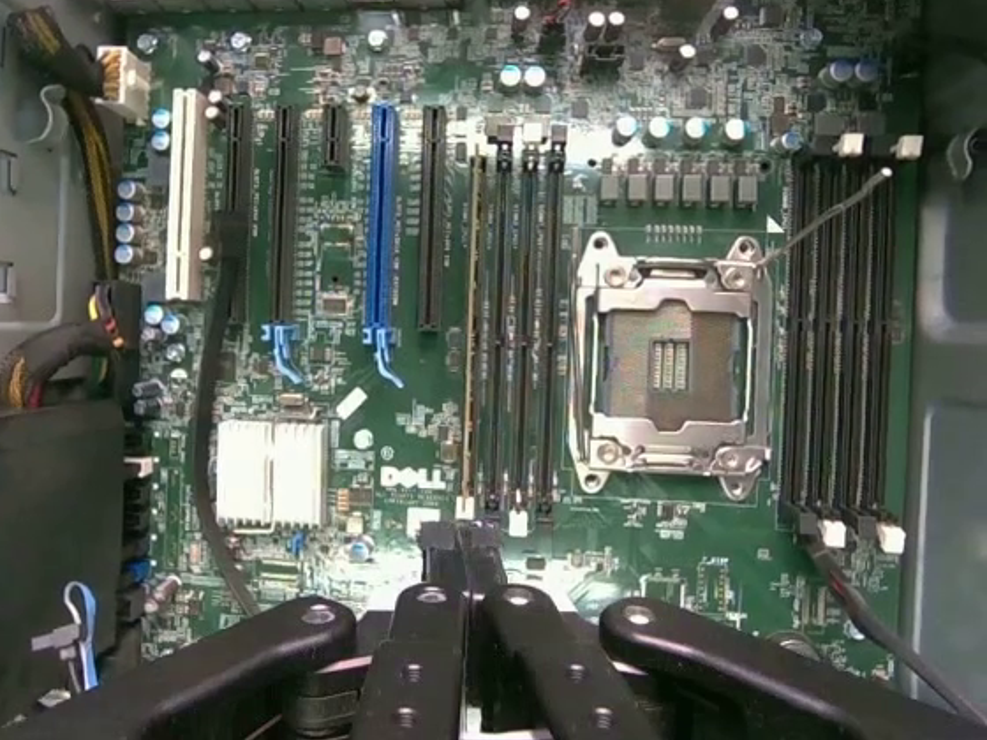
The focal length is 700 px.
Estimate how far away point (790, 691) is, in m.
0.082
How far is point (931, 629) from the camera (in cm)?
25.3
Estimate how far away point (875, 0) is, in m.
0.268
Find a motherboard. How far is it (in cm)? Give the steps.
Location: (531, 309)
Endpoints: (144, 289), (911, 312)
Size in pixels = sqrt((911 - 144)^2 + (312 - 289)^2) = 767 px
Physical size: about 30.8 cm
Depth = focal length * physical size / size in pixels = 700 * 30.8 / 767 = 28.1 cm
